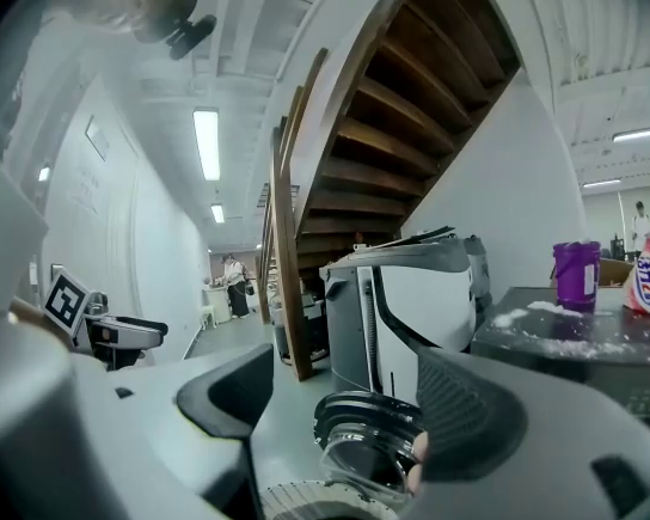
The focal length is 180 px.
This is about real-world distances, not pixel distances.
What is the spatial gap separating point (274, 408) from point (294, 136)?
2.057 metres

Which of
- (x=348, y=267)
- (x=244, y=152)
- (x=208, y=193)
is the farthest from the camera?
(x=208, y=193)

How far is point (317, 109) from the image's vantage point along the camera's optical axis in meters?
1.094

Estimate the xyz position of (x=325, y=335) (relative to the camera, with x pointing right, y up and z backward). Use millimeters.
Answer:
(-3, -824, -1866)

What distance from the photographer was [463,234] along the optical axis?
131.8 cm

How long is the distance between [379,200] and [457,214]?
742 mm

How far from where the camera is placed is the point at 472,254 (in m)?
0.948

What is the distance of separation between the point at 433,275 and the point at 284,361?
1.795 meters

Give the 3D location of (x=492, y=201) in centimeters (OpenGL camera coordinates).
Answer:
(134.3, 49.2, -105.2)

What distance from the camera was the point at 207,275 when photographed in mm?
3905

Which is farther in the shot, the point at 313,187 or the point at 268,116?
the point at 268,116

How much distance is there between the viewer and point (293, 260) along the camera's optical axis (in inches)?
58.40

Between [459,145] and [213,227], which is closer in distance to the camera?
[459,145]

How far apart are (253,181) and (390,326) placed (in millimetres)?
2982

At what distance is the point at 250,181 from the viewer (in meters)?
2.790

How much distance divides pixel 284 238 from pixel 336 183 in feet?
1.971

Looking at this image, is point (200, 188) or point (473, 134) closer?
point (473, 134)

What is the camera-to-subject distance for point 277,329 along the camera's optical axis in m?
1.747

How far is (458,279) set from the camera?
0.517m

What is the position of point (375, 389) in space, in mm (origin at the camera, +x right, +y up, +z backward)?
(207, -556, -645)

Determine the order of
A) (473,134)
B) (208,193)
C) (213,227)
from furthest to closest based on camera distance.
(213,227), (208,193), (473,134)

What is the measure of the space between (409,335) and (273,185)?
1529mm

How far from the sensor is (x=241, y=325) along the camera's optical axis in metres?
3.186
